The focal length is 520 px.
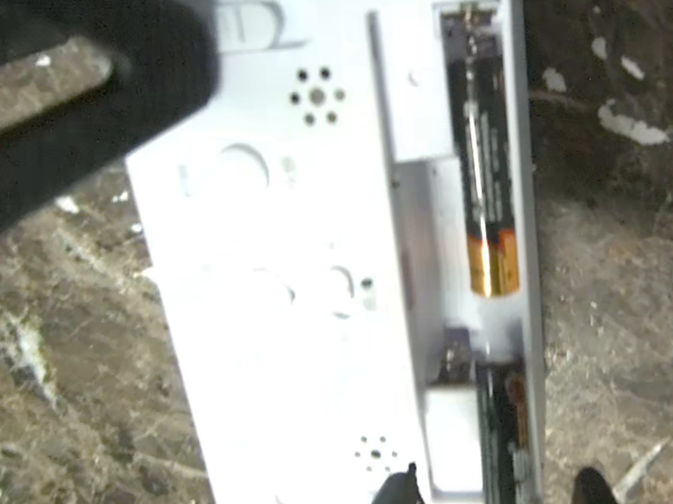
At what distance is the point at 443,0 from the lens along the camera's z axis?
81mm

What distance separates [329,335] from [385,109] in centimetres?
4.4

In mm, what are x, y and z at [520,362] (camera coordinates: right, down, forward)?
(37, 21, 104)

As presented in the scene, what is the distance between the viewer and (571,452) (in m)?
0.154

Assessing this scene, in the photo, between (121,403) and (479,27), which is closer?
(479,27)

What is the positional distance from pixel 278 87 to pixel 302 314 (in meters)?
0.041

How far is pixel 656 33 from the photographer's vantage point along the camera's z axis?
0.107 metres

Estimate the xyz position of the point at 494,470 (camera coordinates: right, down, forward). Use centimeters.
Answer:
(3.2, 4.2, 10.6)

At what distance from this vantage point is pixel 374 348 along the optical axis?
0.109 metres

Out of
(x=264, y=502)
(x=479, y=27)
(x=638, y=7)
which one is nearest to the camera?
(x=479, y=27)

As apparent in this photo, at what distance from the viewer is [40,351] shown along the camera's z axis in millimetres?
209

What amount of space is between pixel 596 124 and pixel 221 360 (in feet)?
0.327

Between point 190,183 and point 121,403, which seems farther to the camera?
point 121,403

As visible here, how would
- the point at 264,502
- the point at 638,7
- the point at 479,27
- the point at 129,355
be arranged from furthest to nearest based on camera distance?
the point at 129,355
the point at 264,502
the point at 638,7
the point at 479,27

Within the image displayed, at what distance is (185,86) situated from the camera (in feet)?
0.313

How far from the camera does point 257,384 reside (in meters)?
0.121

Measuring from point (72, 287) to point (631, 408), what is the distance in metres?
0.175

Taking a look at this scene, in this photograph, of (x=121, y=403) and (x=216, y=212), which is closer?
(x=216, y=212)

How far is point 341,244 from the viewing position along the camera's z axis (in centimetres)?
10.3

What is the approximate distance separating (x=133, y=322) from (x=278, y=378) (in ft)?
0.289

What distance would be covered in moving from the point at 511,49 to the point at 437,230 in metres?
0.039

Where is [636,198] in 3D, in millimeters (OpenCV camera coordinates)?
(77, -12, 121)

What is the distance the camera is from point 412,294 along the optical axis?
10.5 centimetres
